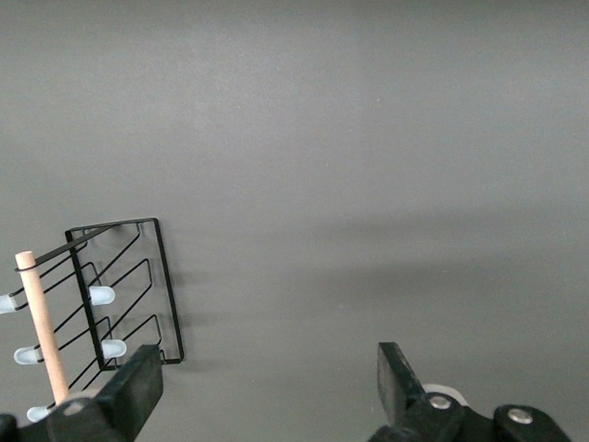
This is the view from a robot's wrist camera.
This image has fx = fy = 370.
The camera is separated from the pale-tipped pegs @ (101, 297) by 39.2 centimeters.
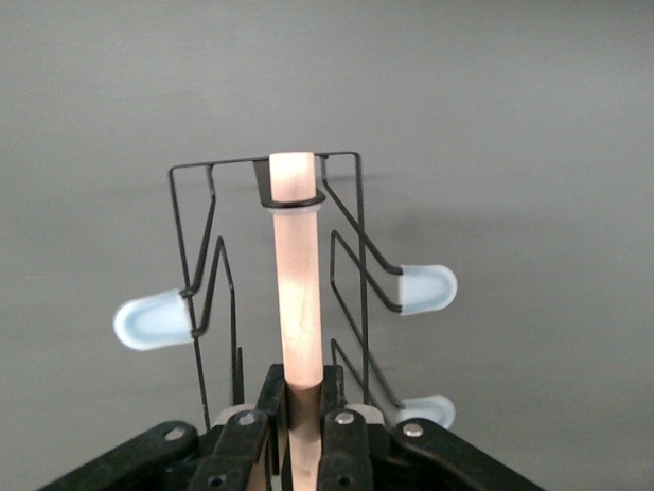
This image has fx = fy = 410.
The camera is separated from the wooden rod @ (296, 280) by 12.7 centimeters.
